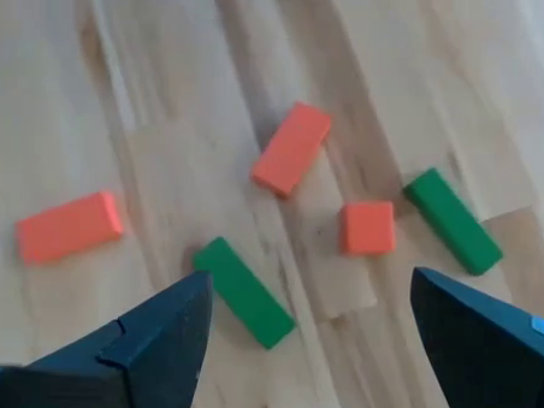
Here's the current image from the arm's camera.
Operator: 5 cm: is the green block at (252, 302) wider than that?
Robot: No
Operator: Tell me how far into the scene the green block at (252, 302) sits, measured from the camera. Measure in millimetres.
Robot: It's about 249 mm away.
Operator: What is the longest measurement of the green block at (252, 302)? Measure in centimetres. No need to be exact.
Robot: Somewhere around 8 cm.
